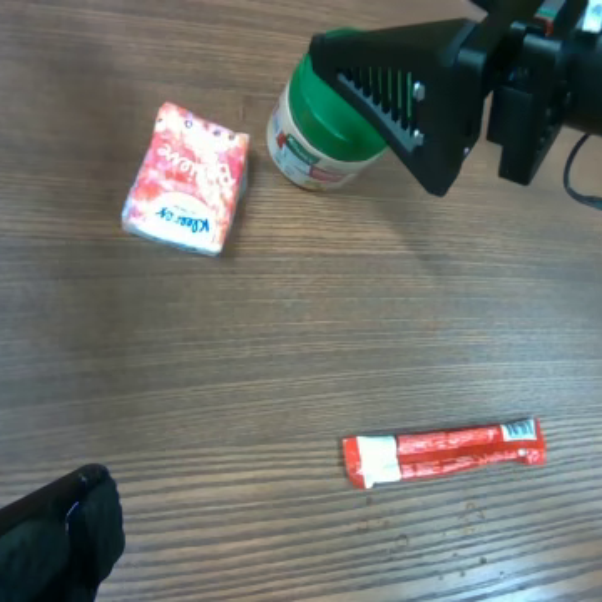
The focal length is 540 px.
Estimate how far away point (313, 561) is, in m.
0.332
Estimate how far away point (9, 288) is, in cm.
28.5
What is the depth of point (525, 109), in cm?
19.5
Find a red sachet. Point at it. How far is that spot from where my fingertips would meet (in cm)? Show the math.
Where the fingertips would meet: at (374, 493), depth ≈ 9.5 cm
Red sachet: at (388, 459), depth ≈ 34.9 cm
Forward = object depth - fingertip depth = 34.9 - 9.5 = 25.4 cm
Right of the fingertips ≈ 0.6 cm
Down from the fingertips ≈ 6.7 cm
Distance = sqrt(forward^2 + right^2 + down^2) = sqrt(25.4^2 + 0.6^2 + 6.7^2) = 26.3 cm
